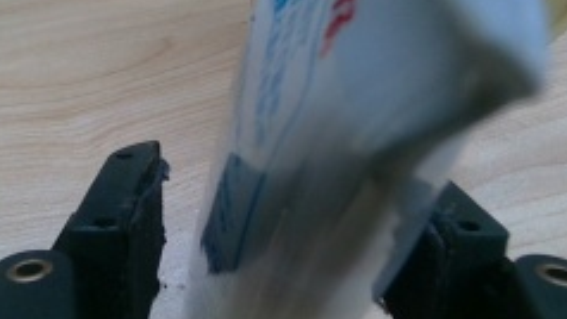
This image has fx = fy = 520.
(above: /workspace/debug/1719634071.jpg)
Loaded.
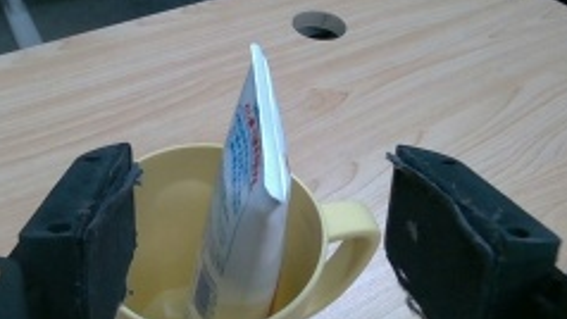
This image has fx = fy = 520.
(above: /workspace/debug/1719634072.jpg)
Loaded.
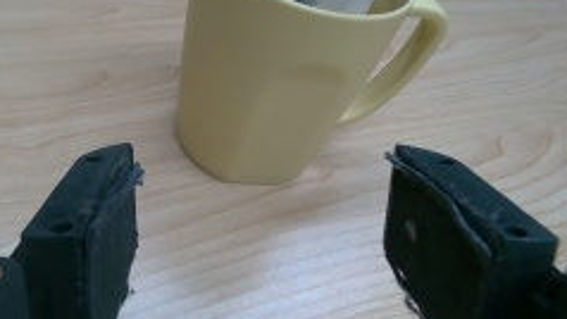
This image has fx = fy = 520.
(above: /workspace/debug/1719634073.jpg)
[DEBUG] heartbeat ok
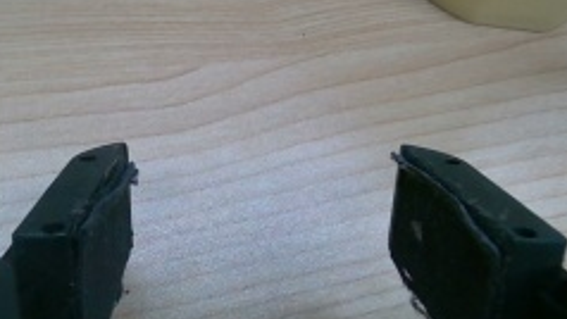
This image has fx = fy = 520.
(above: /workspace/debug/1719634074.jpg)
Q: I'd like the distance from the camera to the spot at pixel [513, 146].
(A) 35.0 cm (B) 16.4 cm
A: (B) 16.4 cm
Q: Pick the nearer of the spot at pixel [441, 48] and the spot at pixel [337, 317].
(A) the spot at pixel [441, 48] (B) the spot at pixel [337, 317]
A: (B) the spot at pixel [337, 317]
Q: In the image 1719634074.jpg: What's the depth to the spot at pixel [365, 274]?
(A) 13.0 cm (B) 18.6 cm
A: (A) 13.0 cm
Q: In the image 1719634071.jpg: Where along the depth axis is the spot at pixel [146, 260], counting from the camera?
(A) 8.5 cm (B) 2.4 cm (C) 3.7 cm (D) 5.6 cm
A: (A) 8.5 cm
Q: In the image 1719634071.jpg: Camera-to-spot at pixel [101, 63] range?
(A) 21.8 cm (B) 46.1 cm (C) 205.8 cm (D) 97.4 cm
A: (A) 21.8 cm
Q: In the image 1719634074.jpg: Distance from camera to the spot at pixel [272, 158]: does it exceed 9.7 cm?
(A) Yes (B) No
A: (A) Yes
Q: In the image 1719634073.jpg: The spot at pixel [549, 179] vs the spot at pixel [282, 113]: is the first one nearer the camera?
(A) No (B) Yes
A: (A) No
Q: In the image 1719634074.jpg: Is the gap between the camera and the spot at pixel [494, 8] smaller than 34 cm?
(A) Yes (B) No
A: (A) Yes
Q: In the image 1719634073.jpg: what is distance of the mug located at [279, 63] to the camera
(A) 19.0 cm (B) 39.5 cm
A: (A) 19.0 cm
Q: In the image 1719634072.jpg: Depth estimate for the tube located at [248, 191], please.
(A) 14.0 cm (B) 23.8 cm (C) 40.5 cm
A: (A) 14.0 cm
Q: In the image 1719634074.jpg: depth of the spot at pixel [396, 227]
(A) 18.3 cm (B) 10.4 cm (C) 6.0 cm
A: (B) 10.4 cm
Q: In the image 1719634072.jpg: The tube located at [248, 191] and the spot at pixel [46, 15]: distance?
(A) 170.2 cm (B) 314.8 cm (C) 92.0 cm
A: (A) 170.2 cm
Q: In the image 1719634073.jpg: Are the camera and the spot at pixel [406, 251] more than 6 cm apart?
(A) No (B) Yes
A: (B) Yes
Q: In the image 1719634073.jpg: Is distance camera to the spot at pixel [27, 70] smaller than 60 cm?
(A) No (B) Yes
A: (B) Yes
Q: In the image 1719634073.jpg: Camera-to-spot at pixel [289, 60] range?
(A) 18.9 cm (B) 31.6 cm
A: (A) 18.9 cm
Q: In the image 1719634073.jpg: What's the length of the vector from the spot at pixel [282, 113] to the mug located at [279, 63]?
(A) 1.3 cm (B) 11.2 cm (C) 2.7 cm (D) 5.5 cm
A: (C) 2.7 cm
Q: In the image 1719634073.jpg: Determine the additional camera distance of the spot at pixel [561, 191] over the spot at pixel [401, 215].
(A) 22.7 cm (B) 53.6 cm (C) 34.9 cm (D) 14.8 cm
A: (A) 22.7 cm
